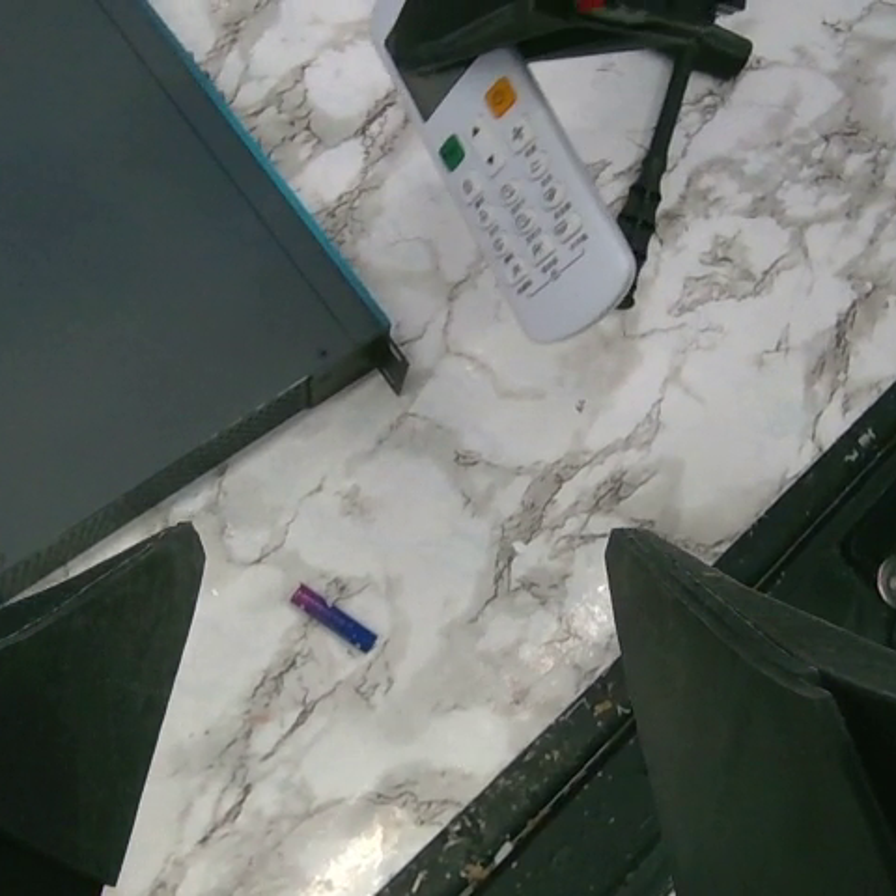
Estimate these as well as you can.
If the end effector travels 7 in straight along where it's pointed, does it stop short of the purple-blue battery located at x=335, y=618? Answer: no
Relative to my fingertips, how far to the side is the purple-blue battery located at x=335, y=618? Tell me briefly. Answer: Just about 1.6 in to the left.
